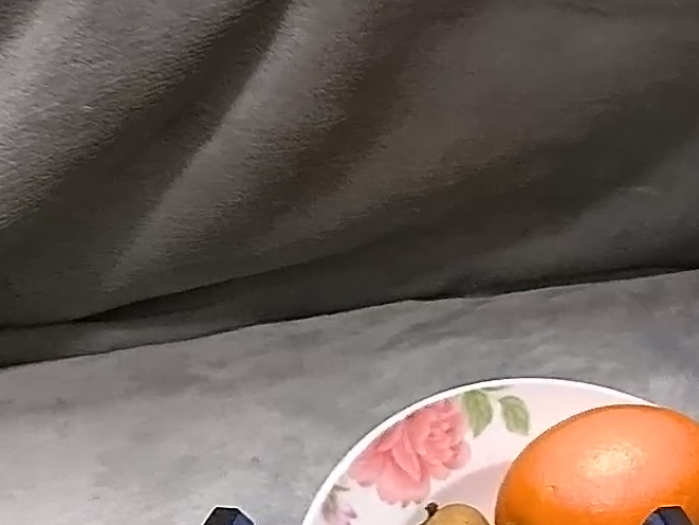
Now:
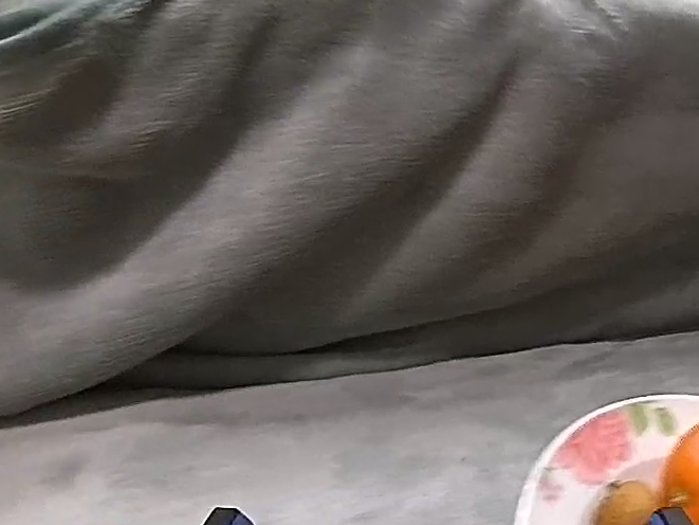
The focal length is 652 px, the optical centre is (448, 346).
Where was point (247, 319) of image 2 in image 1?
[3, 287]
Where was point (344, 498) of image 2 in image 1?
[101, 513]
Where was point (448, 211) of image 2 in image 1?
[226, 141]
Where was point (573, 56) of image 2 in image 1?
out of view
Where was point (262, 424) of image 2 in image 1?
[22, 416]
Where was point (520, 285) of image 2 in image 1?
[335, 232]
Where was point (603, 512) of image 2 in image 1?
out of view
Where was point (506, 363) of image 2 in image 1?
[323, 329]
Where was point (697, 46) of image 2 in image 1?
out of view
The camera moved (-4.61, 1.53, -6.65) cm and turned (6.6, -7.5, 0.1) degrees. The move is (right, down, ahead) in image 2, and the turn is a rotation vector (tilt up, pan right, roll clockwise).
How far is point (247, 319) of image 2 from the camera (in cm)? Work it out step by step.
In image 1: (3, 287)
Lens distortion: too large to triangulate
Depth by eye ≈ 28.8 cm
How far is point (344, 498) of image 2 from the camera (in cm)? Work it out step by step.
In image 1: (101, 513)
Lens distortion: too large to triangulate
Depth by eye ≈ 26.0 cm
